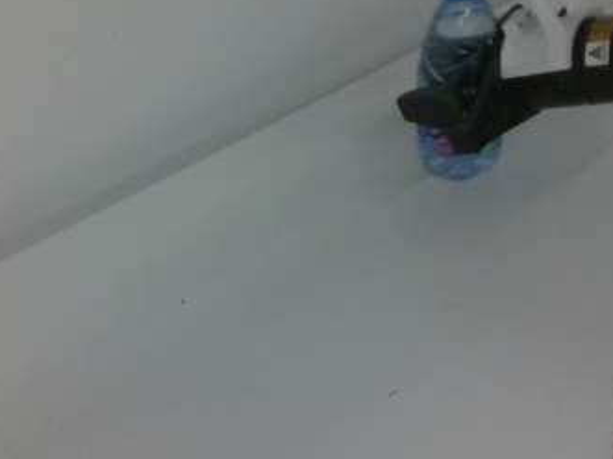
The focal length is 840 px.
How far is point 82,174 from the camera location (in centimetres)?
70.9

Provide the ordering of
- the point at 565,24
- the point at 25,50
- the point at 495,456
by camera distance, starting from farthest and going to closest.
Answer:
the point at 25,50
the point at 565,24
the point at 495,456

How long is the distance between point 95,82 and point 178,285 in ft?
0.627

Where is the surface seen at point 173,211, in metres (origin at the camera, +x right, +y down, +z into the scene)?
(-0.108, -0.014, 0.676)

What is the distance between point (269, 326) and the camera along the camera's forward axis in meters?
0.570

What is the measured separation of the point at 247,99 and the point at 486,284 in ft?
1.036

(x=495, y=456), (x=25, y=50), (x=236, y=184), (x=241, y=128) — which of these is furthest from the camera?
(x=241, y=128)

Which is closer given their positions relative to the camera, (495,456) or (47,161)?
(495,456)

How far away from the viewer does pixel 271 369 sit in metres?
0.542

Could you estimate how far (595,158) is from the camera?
677 mm

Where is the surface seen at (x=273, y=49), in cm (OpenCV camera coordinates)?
(-3.1, -16.8, 78.0)

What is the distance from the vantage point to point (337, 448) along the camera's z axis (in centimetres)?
49.3

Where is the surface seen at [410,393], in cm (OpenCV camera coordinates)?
(6.3, 10.1, 51.8)

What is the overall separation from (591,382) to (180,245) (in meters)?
0.309

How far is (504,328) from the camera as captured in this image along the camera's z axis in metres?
0.550

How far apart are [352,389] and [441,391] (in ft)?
0.178

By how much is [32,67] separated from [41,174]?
93mm

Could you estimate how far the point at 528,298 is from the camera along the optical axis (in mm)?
568

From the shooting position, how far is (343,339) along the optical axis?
0.555 metres

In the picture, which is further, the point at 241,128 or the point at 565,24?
the point at 241,128

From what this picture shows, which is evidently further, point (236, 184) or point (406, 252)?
point (236, 184)

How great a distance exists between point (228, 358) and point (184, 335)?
39mm

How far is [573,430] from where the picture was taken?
1.602 feet
